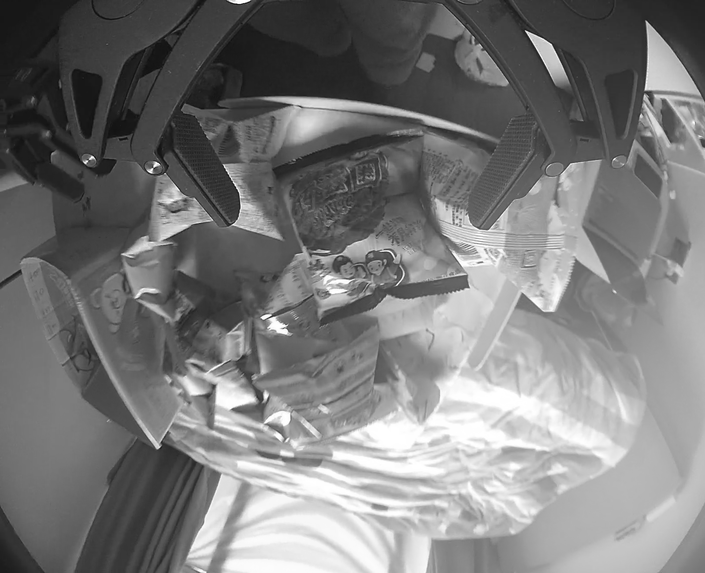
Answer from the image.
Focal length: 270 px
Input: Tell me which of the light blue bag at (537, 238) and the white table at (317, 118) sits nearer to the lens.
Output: the light blue bag
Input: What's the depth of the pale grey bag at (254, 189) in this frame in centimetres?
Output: approximately 17.1 centimeters
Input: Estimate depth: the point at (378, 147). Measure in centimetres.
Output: approximately 15.9 centimeters
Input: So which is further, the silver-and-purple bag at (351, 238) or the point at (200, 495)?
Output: the point at (200, 495)
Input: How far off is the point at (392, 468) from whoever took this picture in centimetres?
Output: approximately 76.1 centimeters
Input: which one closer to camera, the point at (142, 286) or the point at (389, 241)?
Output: the point at (389, 241)
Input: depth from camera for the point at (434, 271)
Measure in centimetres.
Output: approximately 16.9 centimeters
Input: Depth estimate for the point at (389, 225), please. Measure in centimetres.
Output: approximately 16.2 centimeters
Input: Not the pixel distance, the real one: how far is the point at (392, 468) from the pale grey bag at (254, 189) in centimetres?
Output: approximately 88.1 centimeters
